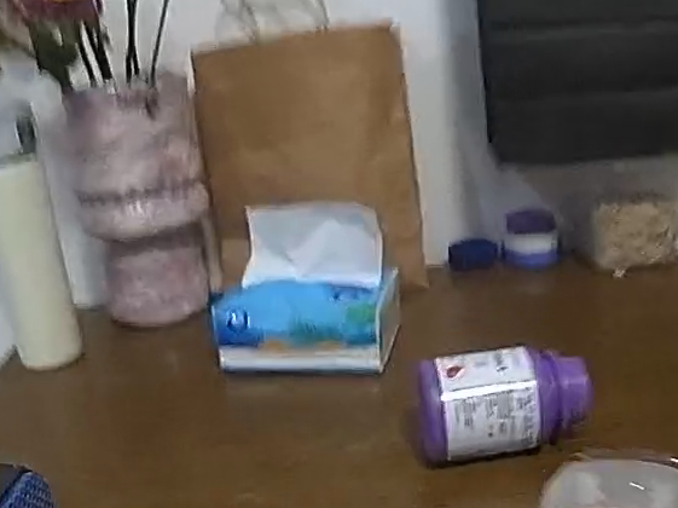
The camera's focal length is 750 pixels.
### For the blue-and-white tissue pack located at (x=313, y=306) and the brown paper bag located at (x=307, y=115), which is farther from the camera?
the brown paper bag

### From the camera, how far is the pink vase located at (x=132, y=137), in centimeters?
64.4 cm

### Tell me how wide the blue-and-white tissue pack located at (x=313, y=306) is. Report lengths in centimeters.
13.1 cm

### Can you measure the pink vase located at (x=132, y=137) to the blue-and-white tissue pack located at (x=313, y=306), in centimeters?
23.5 cm

